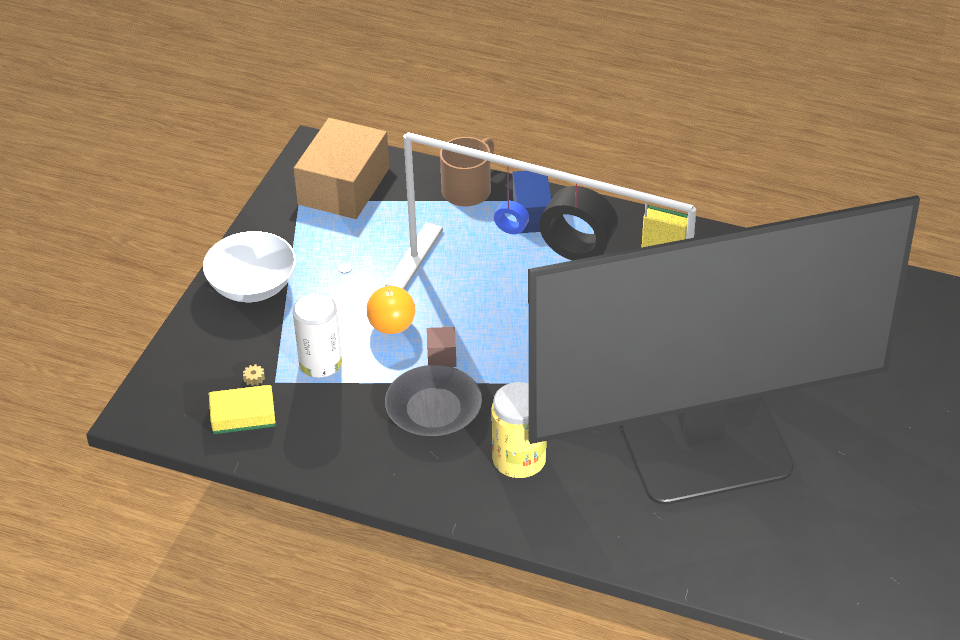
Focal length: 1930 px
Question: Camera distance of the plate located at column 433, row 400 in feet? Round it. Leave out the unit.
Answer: 9

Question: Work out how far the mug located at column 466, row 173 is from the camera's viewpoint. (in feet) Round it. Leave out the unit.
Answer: 10

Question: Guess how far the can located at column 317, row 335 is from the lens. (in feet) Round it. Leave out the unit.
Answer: 9

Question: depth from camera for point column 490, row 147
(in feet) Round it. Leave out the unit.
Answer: 11

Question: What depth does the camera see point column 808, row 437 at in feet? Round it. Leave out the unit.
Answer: 9

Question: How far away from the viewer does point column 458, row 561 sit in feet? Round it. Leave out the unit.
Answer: 11

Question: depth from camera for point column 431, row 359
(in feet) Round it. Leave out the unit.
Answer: 10

